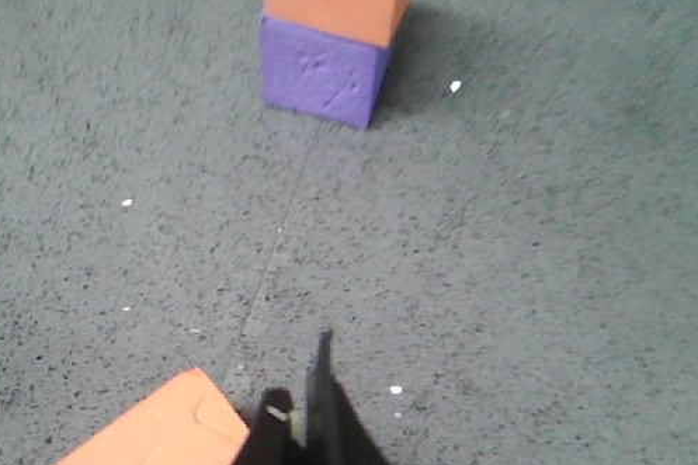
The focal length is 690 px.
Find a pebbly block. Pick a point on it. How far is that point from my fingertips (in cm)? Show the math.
Where the fingertips would meet: pixel (309, 440), depth ≈ 11.7 cm
Pebbly block: pixel (319, 73), depth ≈ 34.7 cm
Ahead = object depth − fingertip depth = 34.7 − 11.7 = 23.0 cm
Right of the fingertips ≈ 1.1 cm
Down from the fingertips ≈ -12.1 cm
Straight-line distance = √(ahead² + right² + down²) = √(23.0² + 1.1² + (-12.1)²) = 26.0 cm
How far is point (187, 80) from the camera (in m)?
0.391
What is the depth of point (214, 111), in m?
0.379
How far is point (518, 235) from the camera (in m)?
0.339
